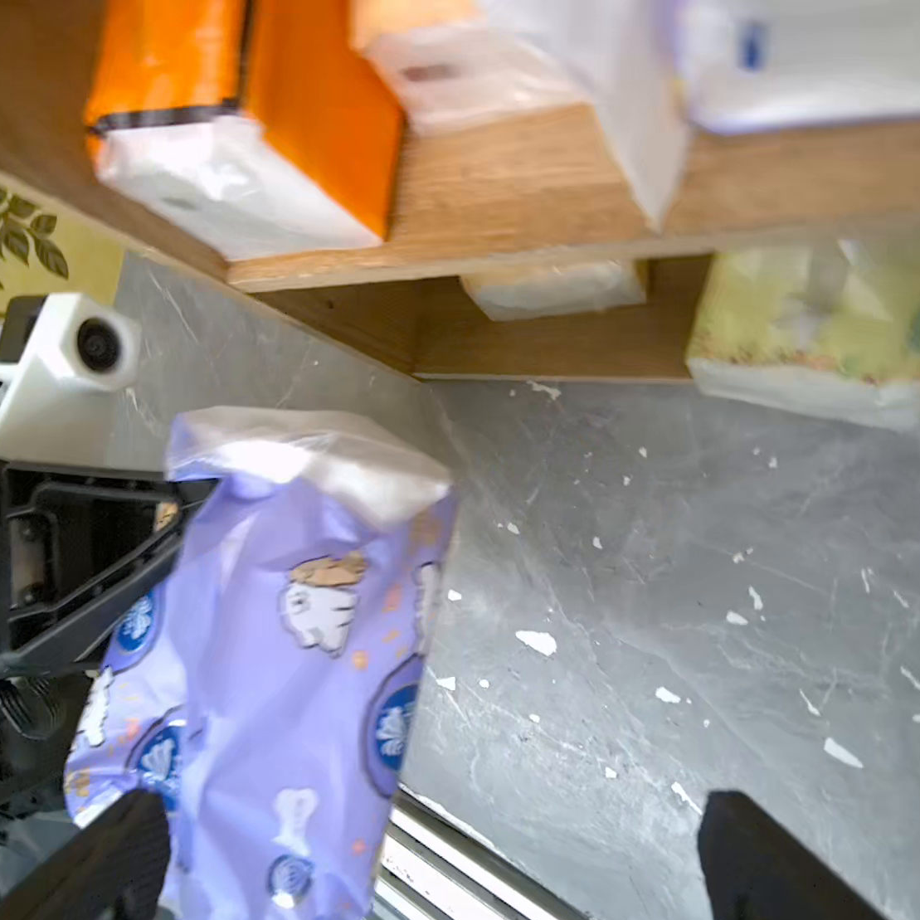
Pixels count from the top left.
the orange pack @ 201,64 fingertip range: 18.6 cm
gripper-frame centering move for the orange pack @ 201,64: left 6.4 cm, then up 12.0 cm
